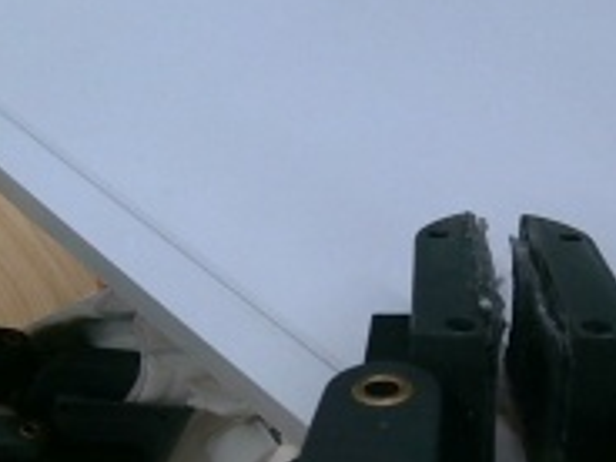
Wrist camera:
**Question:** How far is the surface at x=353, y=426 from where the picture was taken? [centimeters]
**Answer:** Its depth is about 6.5 centimeters.

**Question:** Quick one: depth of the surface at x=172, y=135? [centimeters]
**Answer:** That's 15.6 centimeters.

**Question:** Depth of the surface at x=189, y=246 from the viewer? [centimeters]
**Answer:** It's 13.3 centimeters away.

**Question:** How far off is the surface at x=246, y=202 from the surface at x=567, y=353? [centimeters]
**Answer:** About 8.0 centimeters apart.

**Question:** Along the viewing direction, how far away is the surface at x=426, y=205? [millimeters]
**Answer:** Approximately 132 millimeters.

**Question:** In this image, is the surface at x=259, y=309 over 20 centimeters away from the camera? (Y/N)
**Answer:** N

